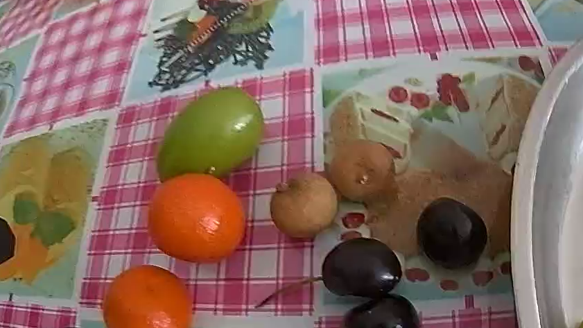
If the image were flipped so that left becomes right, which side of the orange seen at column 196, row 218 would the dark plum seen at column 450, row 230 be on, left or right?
Left.

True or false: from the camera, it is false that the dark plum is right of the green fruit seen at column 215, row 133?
False.

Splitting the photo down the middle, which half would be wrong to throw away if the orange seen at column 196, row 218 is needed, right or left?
Left.

